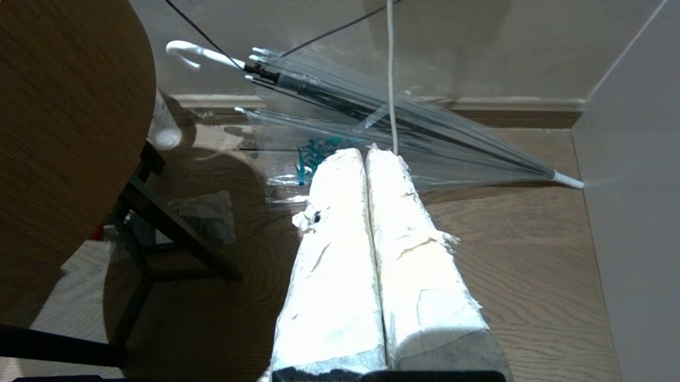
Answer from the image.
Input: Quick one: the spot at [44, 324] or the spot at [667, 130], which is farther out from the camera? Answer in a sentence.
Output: Checking the spot at [667, 130] against the spot at [44, 324], the farther from the camera turns out to be the spot at [44, 324].
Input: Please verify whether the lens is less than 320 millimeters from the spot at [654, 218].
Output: No
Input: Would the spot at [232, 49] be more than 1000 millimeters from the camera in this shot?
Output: No
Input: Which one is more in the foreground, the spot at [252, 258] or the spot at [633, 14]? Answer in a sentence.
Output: Looking at the spot at [252, 258] and the spot at [633, 14], the camera sits closer to the spot at [633, 14].
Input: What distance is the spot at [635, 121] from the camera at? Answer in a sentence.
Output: In camera coordinates, the spot at [635, 121] has a depth of 622 millimeters.
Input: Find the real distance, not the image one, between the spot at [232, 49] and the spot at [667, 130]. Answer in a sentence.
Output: The straight-line distance between the spot at [232, 49] and the spot at [667, 130] is 610 millimeters.
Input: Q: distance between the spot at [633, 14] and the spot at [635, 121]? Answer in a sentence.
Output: Taking depth into account, the spot at [633, 14] and the spot at [635, 121] are 142 millimeters apart.
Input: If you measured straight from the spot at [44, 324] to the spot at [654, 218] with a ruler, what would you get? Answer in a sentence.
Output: A straight line from the spot at [44, 324] to the spot at [654, 218] would be 919 millimeters long.
